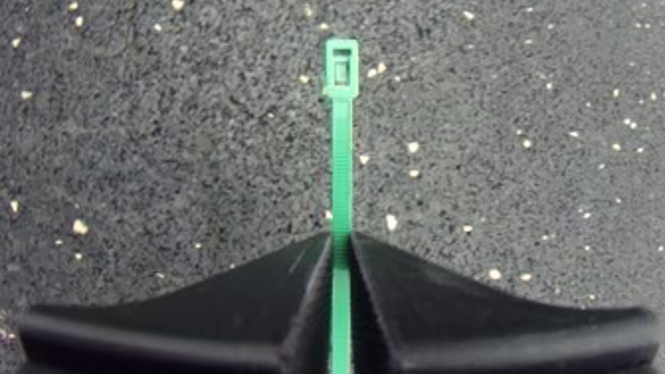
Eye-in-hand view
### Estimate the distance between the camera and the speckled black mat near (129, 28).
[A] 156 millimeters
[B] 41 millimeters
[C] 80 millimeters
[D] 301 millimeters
A

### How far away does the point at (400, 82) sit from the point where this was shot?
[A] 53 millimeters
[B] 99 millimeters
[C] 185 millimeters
C

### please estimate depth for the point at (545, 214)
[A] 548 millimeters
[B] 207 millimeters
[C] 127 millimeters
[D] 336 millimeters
B

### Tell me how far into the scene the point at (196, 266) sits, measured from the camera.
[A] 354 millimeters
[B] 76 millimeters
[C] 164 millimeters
C

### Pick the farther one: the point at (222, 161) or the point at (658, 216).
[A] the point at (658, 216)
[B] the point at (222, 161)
A

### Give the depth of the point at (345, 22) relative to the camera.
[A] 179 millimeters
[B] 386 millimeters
A

